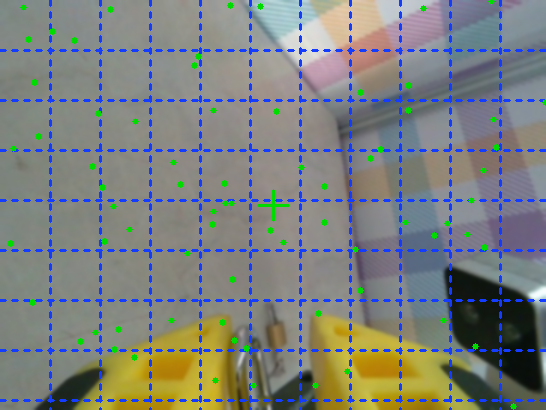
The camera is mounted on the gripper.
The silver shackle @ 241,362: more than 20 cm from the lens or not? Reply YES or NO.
NO

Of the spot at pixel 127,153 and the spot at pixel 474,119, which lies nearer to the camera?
spot at pixel 127,153

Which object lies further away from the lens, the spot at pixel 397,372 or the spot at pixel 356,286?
spot at pixel 356,286

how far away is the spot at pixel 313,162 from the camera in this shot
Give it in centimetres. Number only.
61

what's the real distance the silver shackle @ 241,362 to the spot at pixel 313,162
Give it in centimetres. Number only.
54

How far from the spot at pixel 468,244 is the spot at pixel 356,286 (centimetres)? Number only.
25

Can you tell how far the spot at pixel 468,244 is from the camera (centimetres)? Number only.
67

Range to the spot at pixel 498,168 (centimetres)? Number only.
68

